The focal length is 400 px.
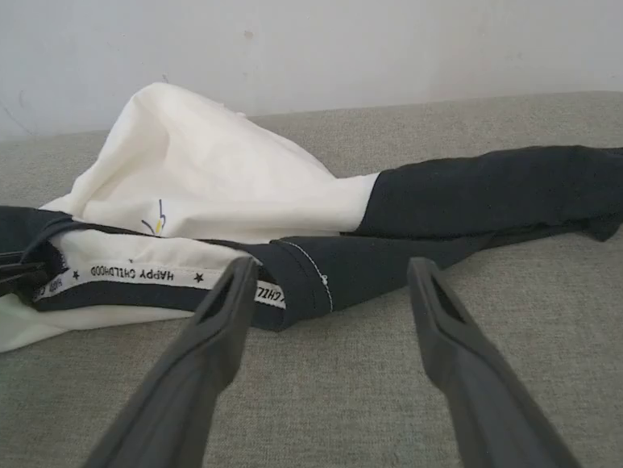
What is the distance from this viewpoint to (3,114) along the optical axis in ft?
1.956

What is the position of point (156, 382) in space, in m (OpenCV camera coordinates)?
(-0.028, 0.027, 0.073)

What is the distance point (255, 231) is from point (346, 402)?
102 mm

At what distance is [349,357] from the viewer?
197 mm

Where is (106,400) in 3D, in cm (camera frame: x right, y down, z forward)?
(-9.9, 8.1, 19.9)

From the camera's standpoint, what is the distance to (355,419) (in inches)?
7.01

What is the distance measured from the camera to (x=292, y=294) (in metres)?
0.184

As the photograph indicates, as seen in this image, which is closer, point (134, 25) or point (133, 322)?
point (133, 322)

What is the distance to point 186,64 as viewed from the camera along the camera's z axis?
1.664 ft

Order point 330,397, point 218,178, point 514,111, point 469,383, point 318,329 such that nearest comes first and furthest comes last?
point 469,383
point 330,397
point 318,329
point 218,178
point 514,111

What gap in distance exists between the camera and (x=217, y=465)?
175 millimetres

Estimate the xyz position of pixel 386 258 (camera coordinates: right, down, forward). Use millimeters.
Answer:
(38, 13, 204)

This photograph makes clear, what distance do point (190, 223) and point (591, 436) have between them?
21.5 centimetres

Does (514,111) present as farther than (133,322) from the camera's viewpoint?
Yes

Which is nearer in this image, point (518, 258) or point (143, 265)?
point (143, 265)

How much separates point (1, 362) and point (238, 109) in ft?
1.348

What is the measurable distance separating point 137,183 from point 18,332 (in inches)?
4.38

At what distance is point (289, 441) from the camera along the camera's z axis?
17.6 cm

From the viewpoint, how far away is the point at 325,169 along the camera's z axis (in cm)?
30.0

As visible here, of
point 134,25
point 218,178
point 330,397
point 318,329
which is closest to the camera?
point 330,397

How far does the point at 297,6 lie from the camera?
1.444ft

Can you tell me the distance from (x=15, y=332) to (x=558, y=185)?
31.3 centimetres

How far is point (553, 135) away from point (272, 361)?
286 millimetres
